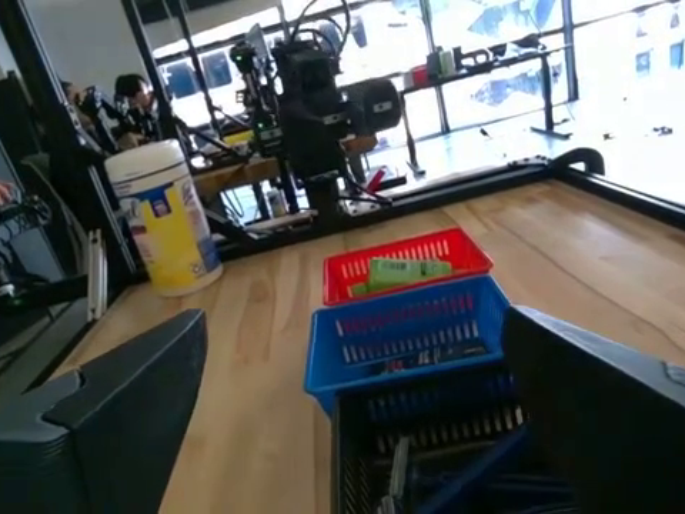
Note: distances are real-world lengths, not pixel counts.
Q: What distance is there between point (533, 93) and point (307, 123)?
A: ~354.0 cm
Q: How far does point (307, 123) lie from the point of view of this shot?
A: ~56.0 cm
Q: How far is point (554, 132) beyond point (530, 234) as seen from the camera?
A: ~286.9 cm
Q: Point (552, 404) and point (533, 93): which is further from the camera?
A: Point (533, 93)
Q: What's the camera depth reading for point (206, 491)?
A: ~32.4 cm
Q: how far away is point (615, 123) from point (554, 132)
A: ~44.6 cm
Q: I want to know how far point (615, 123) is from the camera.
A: ~345.1 cm
